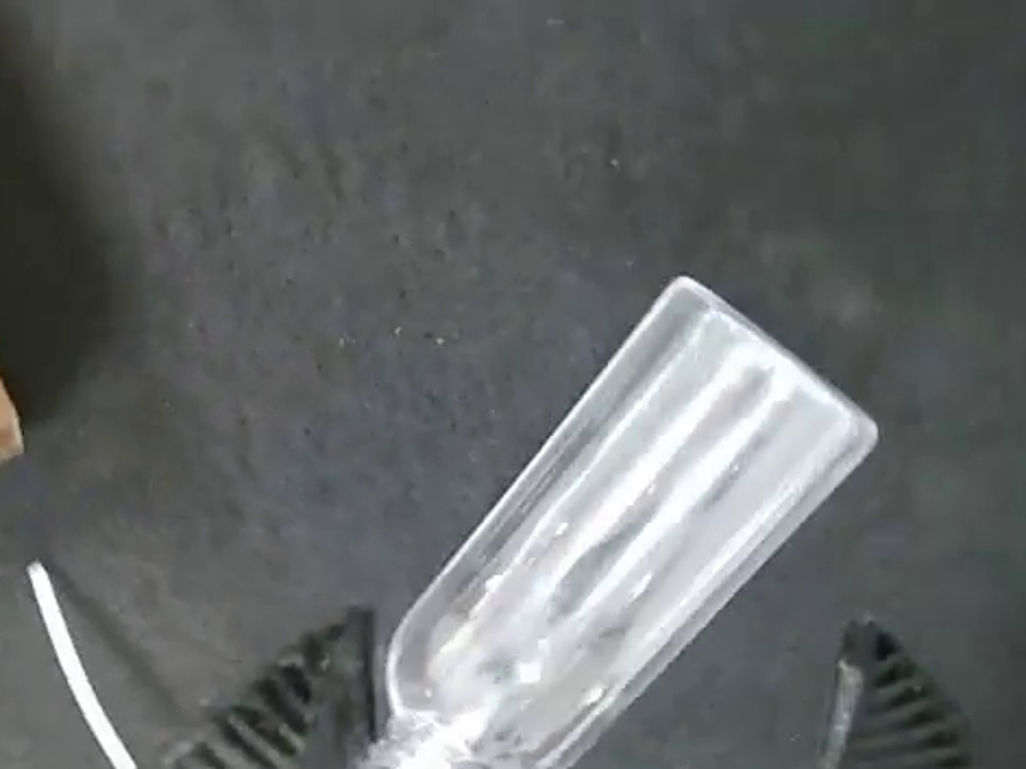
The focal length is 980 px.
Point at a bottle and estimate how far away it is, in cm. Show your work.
Pixel: (700, 447)
Endpoints: (493, 508), (675, 654)
Apparent size = √((675 − 493)² + (654 − 508)²) = 233 px
True size ≈ 4.8 cm
Distance = focal length × true size ÷ apparent size = 980 × 4.8 ÷ 233 = 20.2 cm
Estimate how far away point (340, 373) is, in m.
0.192
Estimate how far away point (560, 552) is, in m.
0.197
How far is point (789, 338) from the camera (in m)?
0.182
